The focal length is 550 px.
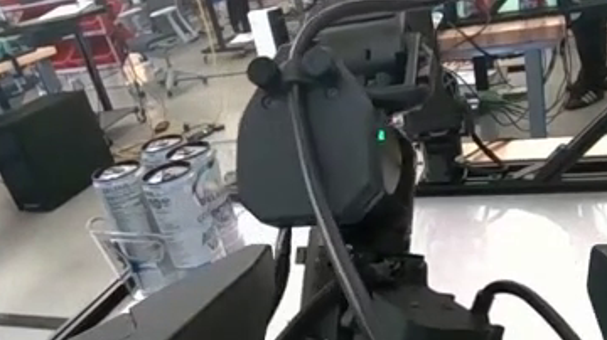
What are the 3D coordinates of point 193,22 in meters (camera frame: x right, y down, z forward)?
(-0.896, -1.228, 4.752)

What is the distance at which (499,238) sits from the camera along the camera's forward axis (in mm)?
619

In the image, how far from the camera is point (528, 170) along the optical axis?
0.693 metres

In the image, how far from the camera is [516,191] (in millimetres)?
699

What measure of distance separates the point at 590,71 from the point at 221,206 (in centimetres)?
267.2

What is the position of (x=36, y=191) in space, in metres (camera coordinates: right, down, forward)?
(-1.631, 0.132, 3.665)

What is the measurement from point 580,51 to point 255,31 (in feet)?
5.530

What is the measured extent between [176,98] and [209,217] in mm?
4183

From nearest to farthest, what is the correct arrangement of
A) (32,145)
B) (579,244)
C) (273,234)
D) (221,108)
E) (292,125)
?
(292,125)
(579,244)
(273,234)
(32,145)
(221,108)

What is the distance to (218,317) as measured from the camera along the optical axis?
0.083 m

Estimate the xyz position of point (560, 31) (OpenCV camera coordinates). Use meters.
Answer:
(0.778, -0.424, 1.560)

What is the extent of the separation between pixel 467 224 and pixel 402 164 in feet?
1.363

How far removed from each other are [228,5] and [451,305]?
479.2cm

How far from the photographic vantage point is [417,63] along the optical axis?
0.927 ft

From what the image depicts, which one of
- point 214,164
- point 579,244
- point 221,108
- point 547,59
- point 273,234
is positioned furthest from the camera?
point 221,108

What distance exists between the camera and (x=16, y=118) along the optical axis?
11.649ft

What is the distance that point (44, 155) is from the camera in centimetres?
365.3

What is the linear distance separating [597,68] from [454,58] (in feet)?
4.785

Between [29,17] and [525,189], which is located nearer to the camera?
[525,189]

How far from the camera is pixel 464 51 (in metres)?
1.708

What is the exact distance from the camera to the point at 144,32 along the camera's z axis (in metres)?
4.626

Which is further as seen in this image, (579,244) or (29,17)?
(29,17)

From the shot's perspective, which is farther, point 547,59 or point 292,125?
point 547,59
